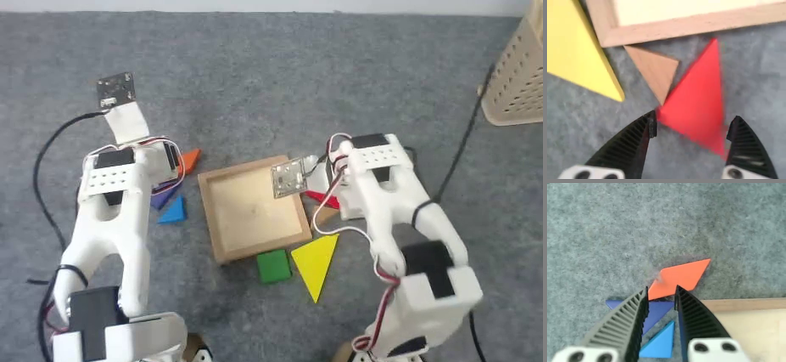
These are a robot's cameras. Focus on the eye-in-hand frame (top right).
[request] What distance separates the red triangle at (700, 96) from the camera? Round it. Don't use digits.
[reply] Five inches.
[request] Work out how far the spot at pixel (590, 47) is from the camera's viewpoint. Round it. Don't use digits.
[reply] Four inches.
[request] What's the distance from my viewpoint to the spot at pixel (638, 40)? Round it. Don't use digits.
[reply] Four inches.
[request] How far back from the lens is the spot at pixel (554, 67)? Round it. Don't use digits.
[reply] Four inches.
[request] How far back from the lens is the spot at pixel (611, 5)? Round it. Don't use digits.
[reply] Four inches.
